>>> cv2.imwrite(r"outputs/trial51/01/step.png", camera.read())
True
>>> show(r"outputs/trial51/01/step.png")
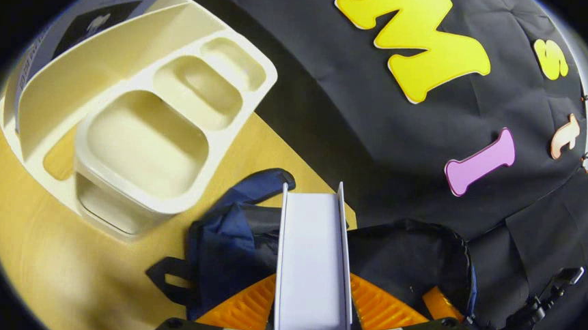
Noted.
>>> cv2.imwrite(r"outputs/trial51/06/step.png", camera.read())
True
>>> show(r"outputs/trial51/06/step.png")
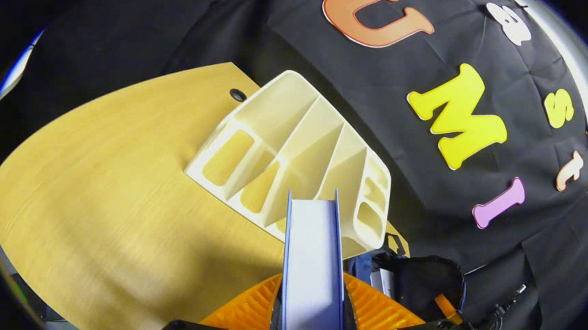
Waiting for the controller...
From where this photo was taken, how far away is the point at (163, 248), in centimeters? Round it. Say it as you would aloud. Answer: Twenty-two centimetres.
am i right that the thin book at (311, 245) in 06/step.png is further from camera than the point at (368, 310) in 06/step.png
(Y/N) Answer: Y.
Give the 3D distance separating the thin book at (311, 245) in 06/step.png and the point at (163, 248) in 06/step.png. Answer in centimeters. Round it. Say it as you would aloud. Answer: Twenty-one centimetres.
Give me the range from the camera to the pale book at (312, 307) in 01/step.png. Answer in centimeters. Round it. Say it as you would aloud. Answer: Nine centimetres.
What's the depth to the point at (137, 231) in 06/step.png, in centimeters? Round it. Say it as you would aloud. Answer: Twenty-one centimetres.
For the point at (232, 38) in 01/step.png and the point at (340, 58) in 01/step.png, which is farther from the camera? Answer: The point at (340, 58) in 01/step.png.
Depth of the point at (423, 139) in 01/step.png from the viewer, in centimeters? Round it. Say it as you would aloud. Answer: Forty-nine centimetres.
